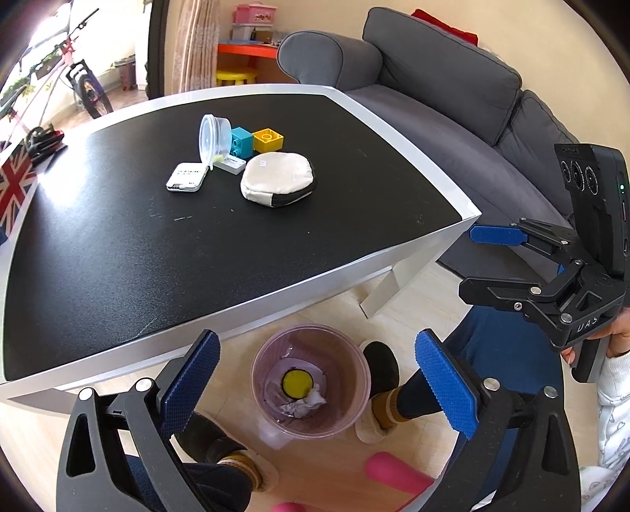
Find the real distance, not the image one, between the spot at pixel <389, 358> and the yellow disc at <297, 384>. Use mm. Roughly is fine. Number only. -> 250
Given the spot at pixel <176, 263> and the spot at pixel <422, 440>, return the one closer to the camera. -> spot at pixel <176, 263>
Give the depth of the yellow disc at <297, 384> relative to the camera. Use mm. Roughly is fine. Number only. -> 534
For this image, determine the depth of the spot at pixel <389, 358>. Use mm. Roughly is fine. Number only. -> 595
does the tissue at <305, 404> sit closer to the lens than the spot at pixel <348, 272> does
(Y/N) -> N
